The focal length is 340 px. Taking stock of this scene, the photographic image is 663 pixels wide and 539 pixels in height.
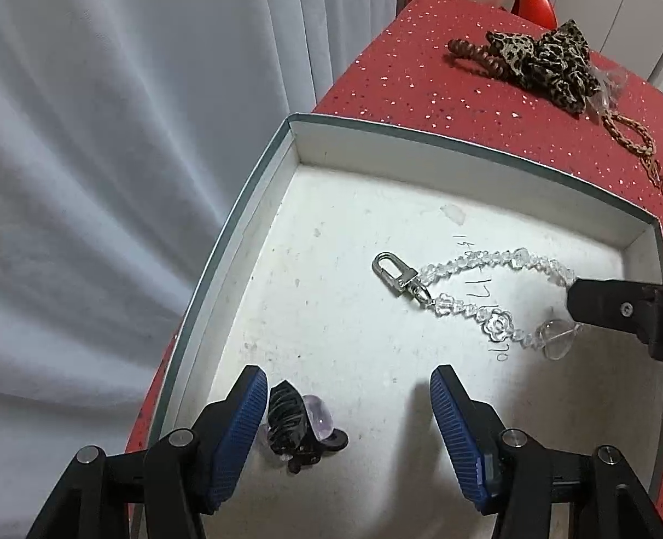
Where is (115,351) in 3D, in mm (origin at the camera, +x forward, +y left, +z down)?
(404, 311, 112)

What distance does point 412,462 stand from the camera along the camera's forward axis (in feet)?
0.38

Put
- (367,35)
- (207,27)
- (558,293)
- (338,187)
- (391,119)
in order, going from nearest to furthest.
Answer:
(558,293) → (338,187) → (391,119) → (207,27) → (367,35)

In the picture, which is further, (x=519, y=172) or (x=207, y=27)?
(x=207, y=27)

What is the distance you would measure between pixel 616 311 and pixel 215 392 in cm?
16.6

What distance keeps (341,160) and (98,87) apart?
0.797 feet

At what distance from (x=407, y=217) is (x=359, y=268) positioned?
0.04 m

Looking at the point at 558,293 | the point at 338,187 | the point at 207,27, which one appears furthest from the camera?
the point at 207,27

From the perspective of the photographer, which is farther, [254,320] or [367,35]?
[367,35]

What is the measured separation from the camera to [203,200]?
1.365 ft

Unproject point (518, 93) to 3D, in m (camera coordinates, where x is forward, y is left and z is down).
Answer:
(0.206, -0.141, -0.138)

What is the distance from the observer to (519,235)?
0.15m

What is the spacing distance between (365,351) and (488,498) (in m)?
0.08

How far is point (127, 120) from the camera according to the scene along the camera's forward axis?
0.855ft

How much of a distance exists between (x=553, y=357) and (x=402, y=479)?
8.6 cm

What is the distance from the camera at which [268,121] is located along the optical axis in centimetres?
46.1

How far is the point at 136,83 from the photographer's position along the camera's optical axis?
0.24 meters

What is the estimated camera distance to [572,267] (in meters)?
0.14

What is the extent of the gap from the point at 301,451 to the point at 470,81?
25.8 cm

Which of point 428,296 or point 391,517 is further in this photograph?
point 428,296

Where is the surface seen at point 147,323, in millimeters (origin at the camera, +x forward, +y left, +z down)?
(426, 262, 73)

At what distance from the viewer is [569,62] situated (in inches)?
7.18

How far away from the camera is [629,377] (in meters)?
0.12
